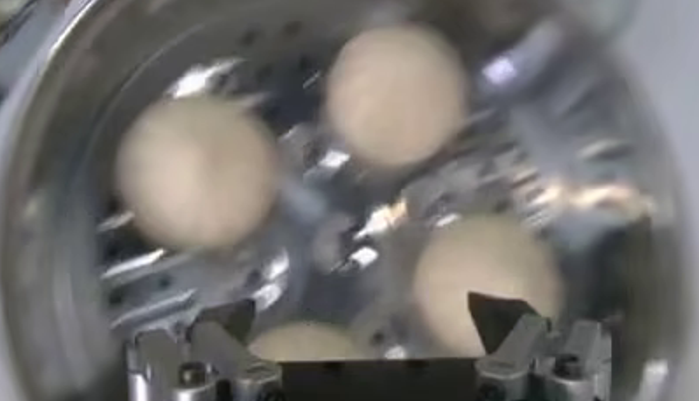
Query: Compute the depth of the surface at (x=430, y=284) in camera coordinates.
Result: ~29.0 cm.
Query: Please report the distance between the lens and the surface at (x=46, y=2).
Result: ~99.0 cm.
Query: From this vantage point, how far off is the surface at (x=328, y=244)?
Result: ~30.5 cm.
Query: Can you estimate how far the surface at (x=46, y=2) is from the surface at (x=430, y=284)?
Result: ~98.1 cm.
